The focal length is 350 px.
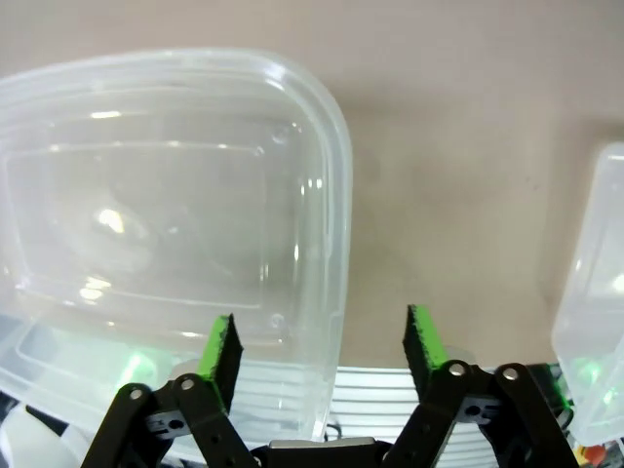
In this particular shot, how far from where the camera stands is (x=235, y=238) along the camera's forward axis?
0.22 metres

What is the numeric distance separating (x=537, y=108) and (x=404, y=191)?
0.325 ft

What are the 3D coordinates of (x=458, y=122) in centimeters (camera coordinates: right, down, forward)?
(8.2, -6.7, 17.9)

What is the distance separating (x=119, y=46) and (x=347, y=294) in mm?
220

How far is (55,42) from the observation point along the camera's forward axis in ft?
0.56

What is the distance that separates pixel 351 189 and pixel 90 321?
0.817ft

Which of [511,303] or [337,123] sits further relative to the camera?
[511,303]

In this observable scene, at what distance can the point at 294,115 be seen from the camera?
0.19m

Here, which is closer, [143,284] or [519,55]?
[519,55]

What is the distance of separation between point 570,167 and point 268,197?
0.19 m

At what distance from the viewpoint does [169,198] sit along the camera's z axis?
21.2cm

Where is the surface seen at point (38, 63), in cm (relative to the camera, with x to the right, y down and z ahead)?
(-20.0, -13.0, 17.8)

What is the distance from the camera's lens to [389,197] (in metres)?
0.20

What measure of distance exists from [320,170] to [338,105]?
0.125 ft

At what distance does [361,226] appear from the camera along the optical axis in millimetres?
210

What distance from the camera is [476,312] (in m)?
0.23

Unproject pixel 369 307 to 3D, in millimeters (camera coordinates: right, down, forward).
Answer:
(38, 44, 233)

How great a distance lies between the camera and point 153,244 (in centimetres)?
22.7

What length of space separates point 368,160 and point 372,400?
0.645ft

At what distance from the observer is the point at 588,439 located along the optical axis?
381 millimetres

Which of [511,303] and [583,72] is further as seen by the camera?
[511,303]
